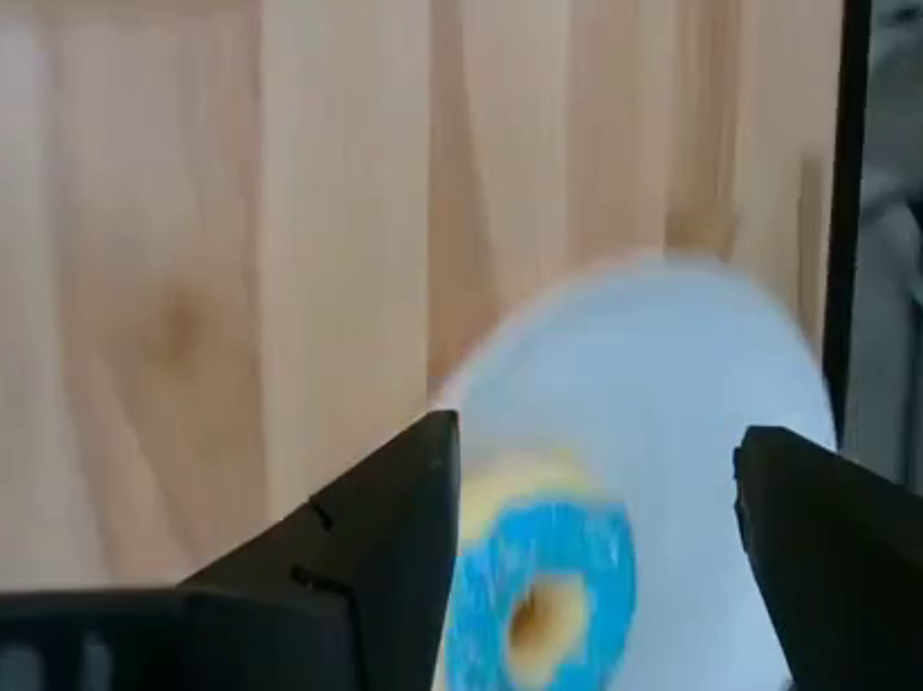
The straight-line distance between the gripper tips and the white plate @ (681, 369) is 0.15 meters.
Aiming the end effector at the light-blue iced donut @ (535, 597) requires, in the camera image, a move down.
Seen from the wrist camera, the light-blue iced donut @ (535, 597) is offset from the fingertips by 0.01 meters left.
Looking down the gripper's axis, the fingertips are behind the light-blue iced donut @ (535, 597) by 0.05 meters.
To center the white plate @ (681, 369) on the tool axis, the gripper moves 0.04 meters right and 0.05 meters down.
